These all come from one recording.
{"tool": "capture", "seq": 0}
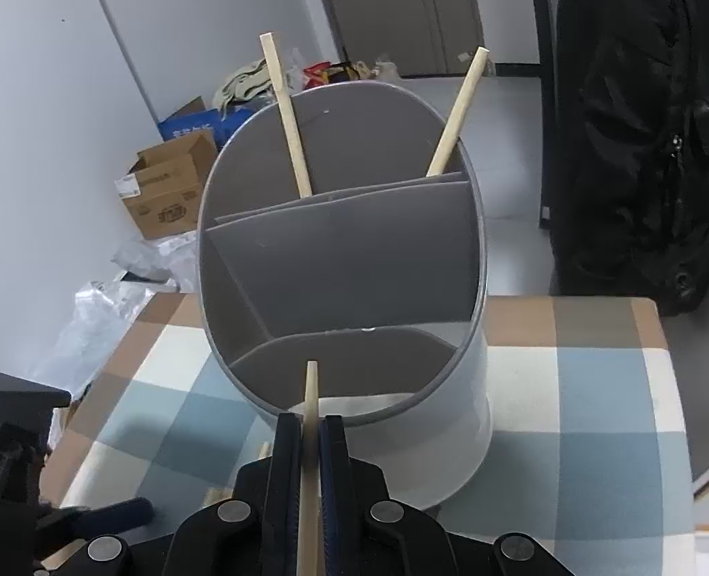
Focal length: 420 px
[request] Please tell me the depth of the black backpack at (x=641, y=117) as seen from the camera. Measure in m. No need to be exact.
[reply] 0.24 m
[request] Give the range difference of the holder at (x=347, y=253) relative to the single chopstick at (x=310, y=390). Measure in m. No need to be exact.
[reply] 0.04 m
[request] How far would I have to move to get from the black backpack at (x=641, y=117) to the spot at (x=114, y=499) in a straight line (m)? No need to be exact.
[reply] 0.46 m
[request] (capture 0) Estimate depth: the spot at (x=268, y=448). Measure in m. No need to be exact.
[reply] 0.24 m
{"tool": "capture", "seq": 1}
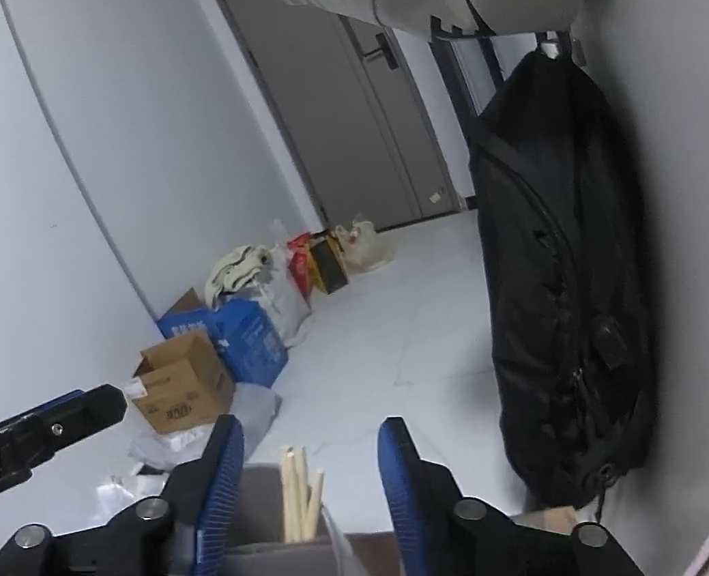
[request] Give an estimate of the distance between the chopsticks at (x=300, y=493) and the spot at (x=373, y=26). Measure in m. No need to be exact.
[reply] 2.35 m
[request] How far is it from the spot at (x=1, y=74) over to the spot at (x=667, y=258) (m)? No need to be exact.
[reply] 1.62 m
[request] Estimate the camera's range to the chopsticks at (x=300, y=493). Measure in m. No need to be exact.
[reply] 0.21 m
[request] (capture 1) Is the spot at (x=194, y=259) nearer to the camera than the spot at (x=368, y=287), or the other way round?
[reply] the spot at (x=194, y=259)
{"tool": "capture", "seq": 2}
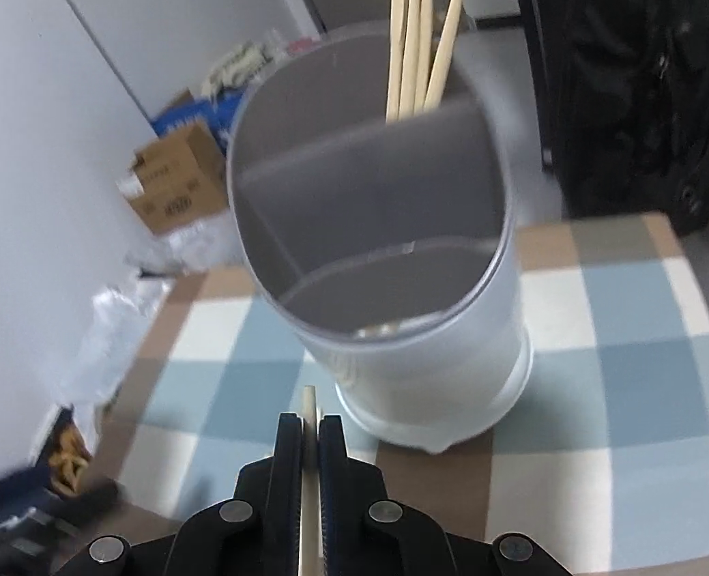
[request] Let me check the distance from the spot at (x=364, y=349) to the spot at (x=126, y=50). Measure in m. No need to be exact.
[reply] 1.42 m
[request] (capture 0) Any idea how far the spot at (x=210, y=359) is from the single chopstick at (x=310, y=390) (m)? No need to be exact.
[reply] 0.21 m
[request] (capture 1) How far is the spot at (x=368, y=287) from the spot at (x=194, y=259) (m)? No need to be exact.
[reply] 0.78 m
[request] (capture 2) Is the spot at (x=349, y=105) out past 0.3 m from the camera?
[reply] nope
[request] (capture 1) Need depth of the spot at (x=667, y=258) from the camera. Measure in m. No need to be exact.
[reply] 0.25 m
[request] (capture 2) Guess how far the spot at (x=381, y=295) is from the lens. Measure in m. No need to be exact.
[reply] 0.16 m
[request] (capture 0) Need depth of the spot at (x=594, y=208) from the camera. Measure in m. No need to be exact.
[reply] 0.33 m
